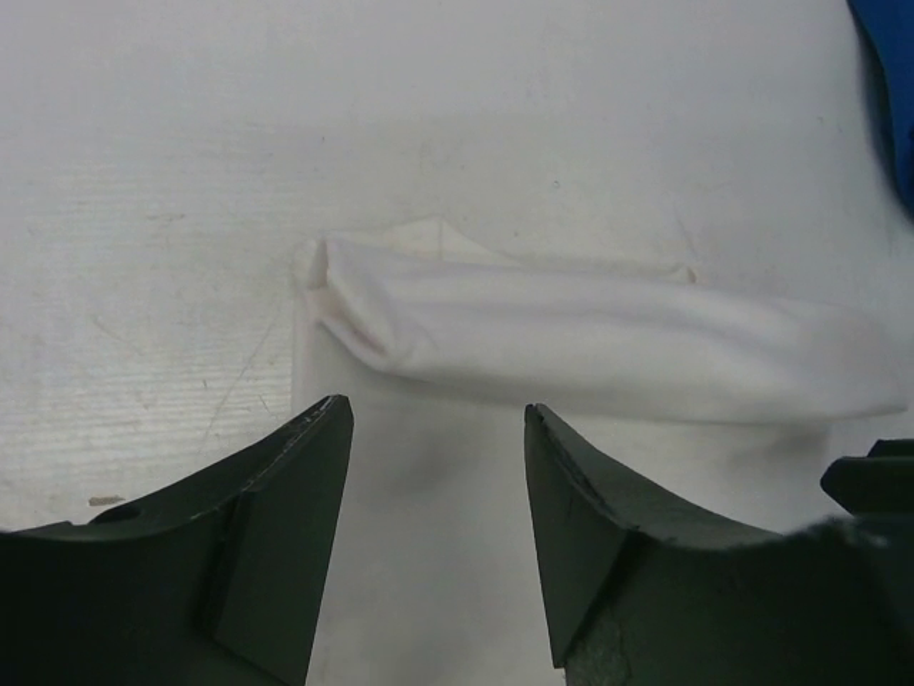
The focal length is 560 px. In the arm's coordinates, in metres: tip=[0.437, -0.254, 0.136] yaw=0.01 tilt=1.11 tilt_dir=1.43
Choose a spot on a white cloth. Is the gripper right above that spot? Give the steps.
White cloth: pixel (433, 600)
Spot straight below the gripper: (368, 434)
Offset right in the image ≈ 0.033 m
Offset up in the image ≈ -0.075 m
Image right, in the arm's axes = (cos(yaw), sin(yaw)) = (cos(0.01), sin(0.01)) = (1.000, 0.010)
Image up, in the arm's axes = (-sin(yaw), cos(yaw)) = (-0.010, 1.000)
Move = offset right * image right + offset up * image up = 0.033 * (1.000, 0.010) + (-0.075) * (-0.010, 1.000) = (0.034, -0.075) m
Target = tip + move = (0.437, -0.254) + (0.034, -0.075) = (0.471, -0.329) m
Distance to move = sqrt(0.034^2 + (-0.075)^2) = 0.082 m
Lined up (within 0.02 m)? 0.082 >= 0.02, so no
